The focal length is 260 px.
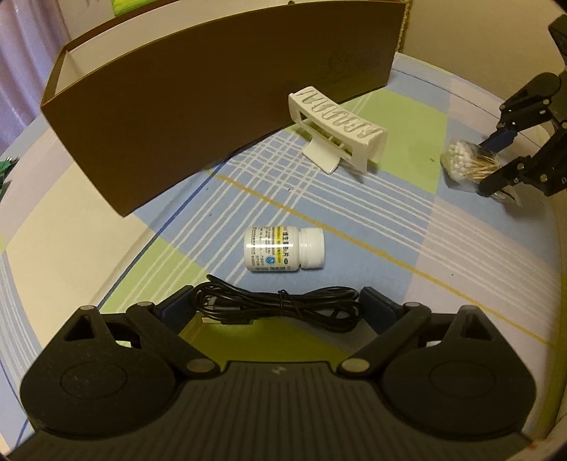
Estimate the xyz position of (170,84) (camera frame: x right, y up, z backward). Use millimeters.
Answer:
(-67, 87, -136)

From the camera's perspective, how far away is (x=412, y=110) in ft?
0.83

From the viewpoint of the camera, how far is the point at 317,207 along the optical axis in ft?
0.62

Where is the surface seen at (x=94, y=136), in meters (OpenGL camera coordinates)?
(-0.113, 0.054, -0.125)

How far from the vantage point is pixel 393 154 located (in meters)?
0.22

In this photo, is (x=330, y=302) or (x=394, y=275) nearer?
(x=330, y=302)

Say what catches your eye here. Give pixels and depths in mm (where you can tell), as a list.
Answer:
- white pill bottle [285,253]: 147 mm
- white plastic stand [336,131]: 170 mm
- brown cardboard box [213,92]: 160 mm
- coiled black cable [279,306]

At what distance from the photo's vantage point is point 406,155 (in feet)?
0.71

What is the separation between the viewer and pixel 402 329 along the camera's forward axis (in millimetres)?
76

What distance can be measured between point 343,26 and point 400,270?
201mm

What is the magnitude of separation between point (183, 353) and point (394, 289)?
13.4 cm

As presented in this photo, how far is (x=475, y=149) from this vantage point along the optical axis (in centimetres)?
17.7

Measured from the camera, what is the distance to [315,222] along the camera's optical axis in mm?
184

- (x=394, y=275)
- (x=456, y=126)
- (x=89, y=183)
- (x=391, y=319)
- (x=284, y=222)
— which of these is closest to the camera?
(x=391, y=319)

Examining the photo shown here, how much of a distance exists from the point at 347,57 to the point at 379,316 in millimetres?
224

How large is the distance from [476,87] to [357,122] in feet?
1.09

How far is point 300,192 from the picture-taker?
7.80 inches

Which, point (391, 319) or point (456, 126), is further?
point (456, 126)
